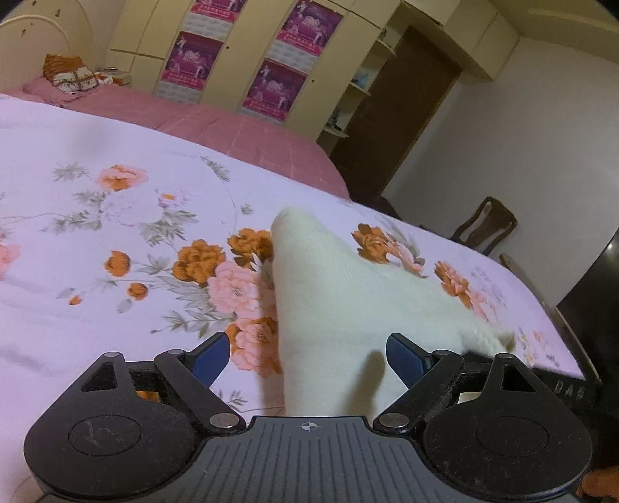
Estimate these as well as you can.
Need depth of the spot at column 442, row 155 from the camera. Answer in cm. 283.3 centimeters.
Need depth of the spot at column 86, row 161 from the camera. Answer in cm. 24.3 centimeters.
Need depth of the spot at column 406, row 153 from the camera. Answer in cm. 319.1 centimeters.
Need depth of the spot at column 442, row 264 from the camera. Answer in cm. 49.6 centimeters.
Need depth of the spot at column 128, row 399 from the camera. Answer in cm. 6.4 centimeters.
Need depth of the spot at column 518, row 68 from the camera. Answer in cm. 187.9 centimeters.
